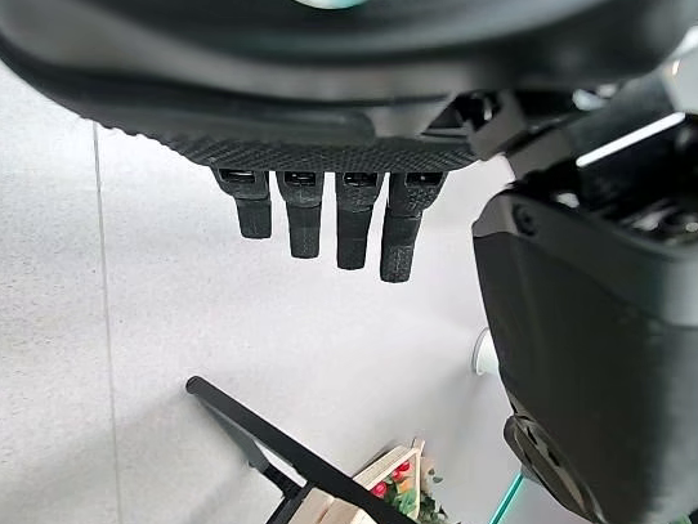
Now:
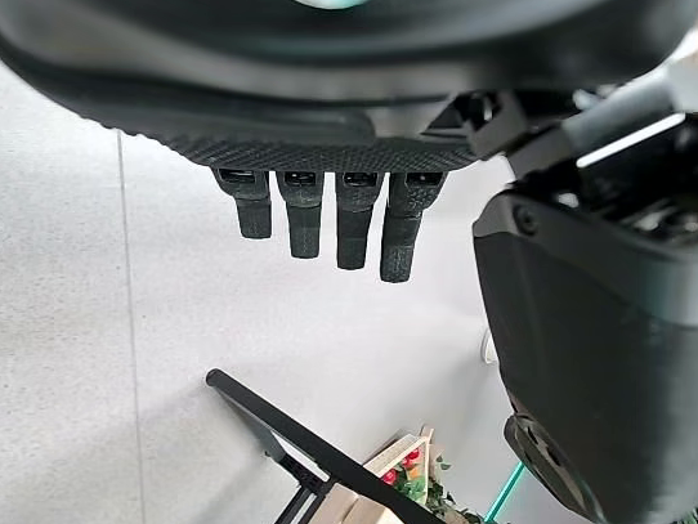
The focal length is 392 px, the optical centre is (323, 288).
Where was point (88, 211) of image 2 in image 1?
[63, 214]
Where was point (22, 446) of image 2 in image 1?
out of view
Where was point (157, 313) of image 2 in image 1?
[135, 317]
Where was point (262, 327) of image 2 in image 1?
[245, 334]
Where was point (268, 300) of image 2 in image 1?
[251, 306]
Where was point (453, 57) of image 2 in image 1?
on the gripper
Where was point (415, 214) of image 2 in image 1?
on the gripper
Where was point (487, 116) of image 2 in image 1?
on the gripper
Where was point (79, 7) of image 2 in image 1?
on the gripper
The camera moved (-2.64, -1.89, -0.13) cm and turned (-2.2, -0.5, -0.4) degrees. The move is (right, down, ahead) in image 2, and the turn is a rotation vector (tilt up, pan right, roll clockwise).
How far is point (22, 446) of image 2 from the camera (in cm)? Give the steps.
Same point in image 1: out of view, so can't triangulate
Depth ≈ 49.7 cm
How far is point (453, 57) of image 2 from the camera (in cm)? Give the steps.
Same point in image 1: it moves with the camera, so can't triangulate
Depth ≈ 4.7 cm
